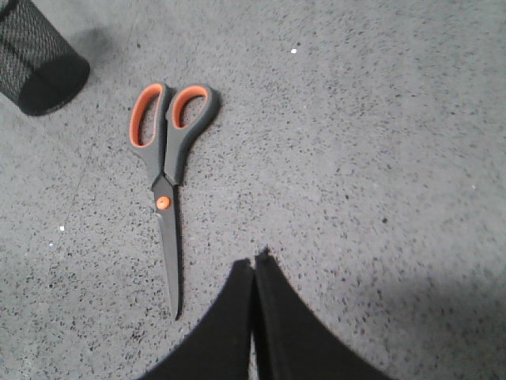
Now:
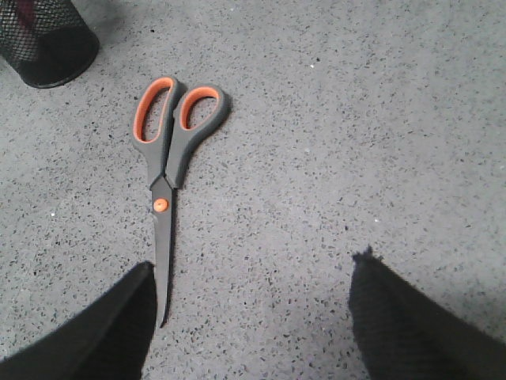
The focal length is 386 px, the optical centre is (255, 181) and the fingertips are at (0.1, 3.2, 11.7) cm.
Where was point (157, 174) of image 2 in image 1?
[156, 175]
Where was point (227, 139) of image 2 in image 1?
[220, 132]
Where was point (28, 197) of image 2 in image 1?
[37, 216]
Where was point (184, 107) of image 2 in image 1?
[175, 108]
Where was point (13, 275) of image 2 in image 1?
[30, 290]
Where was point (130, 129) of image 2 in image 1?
[127, 138]
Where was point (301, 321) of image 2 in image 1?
[313, 294]
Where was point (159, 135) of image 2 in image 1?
[154, 138]
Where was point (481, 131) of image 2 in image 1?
[468, 83]
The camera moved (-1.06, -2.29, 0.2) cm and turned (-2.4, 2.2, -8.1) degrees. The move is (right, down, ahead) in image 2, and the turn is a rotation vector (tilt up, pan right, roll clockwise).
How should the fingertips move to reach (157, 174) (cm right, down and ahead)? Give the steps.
Same point in image 1: (156, 175)
Lens distortion: small
With the camera's turn undone = (156, 175) rotated by (2.4, -2.2, 8.1) degrees = (143, 144)
Disparity in y = 144 − 174 = -30 px
Pixels from centre = 144 − 181 = -37 px
Depth = (focal length × move down − pixels from centre × move ahead) / disparity = (386 × (-2.29) − (-37) × 0.2) / (-30) = (-883.94 − (-7.4)) / (-30) = -876.54 / (-30) = 29.2 cm
Right of the camera = (x − centre x) × depth / focal length = (157 − 255) × 29.2 / 386 = -7.4 cm
Down from the camera = (y − centre y) × depth / focal length = (174 − 181) × 29.2 / 386 = -0.5 cm
Offset = (right, down, depth) − fingertips = (-7.4, -0.5, 29.2) − (0.1, 3.2, 11.7) = (-7.5, -3.7, 17.5) cm
Between the fingers? no
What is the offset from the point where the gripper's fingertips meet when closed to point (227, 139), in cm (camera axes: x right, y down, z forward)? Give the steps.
Same point in image 1: (220, 132)
Lens distortion: small
With the camera's turn undone = (220, 132) rotated by (2.4, -2.2, 8.1) degrees = (213, 110)
Disparity in y = 110 − 139 = -29 px
Pixels from centre = 110 − 181 = -71 px
Depth = (focal length × move down − pixels from centre × move ahead) / disparity = (386 × (-2.29) − (-71) × 0.2) / (-29) = (-883.94 − (-14.2)) / (-29) = -869.74 / (-29) = 30.0 cm
Right of the camera = (x − centre x) × depth / focal length = (227 − 255) × 30.0 / 386 = -2.2 cm
Down from the camera = (y − centre y) × depth / focal length = (139 − 181) × 30.0 / 386 = -3.3 cm
Offset = (right, down, depth) − fingertips = (-2.2, -3.3, 30.0) − (0.1, 3.2, 11.7) = (-2.3, -6.5, 18.3) cm
Between the fingers? no
